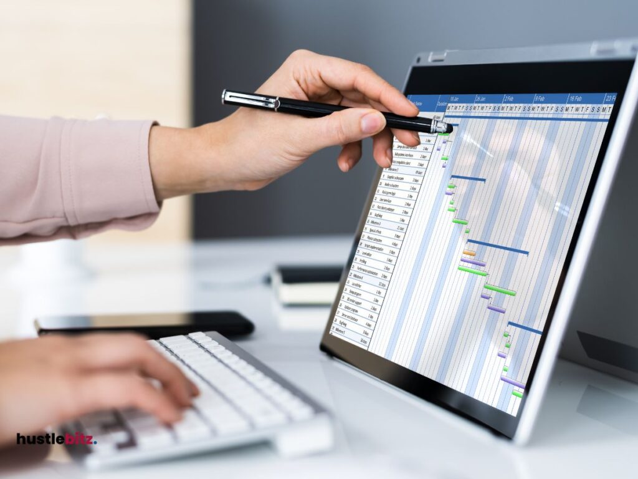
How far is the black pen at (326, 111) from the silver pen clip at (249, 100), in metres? 0.049 metres
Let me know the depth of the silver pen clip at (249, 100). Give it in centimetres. 62.5 centimetres
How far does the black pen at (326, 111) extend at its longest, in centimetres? 14.5 centimetres
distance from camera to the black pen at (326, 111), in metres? 0.619 metres
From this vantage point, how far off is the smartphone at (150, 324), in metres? 0.683 metres
